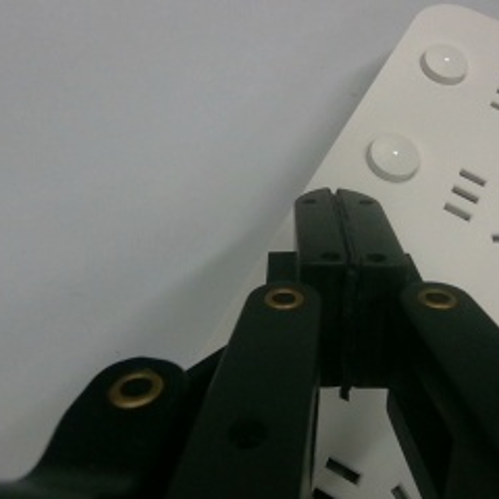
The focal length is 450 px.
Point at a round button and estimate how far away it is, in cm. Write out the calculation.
Pixel: (396, 159)
Edge pixels: (369, 146), (417, 170)
Apparent span = √((417 - 369)² + (170 - 146)²) = 54 px
True span ≈ 1.5 cm
Depth = focal length × true span / apparent span = 450 × 1.5 / 54 = 12.5 cm
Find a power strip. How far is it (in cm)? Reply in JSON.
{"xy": [487, 156], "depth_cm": 12.8}
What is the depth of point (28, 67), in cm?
16.4
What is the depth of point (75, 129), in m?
0.155
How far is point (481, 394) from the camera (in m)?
0.055
